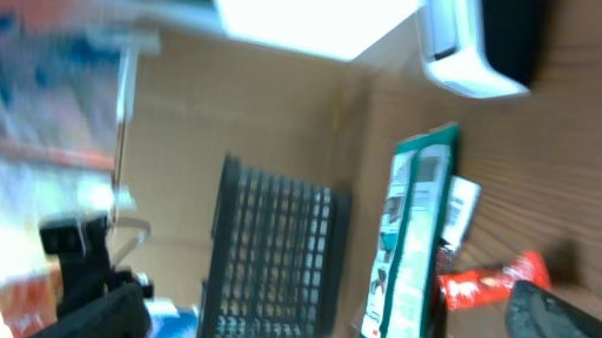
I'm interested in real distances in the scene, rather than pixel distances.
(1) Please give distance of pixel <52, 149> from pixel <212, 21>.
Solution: Approximately 57.4 cm
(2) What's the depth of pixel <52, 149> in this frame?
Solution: Approximately 109.6 cm
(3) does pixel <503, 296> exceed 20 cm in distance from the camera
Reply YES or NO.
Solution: YES
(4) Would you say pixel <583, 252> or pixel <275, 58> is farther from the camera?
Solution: Pixel <275, 58>
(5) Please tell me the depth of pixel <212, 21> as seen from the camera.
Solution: Approximately 109.5 cm
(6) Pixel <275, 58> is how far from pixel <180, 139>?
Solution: Approximately 36.2 cm
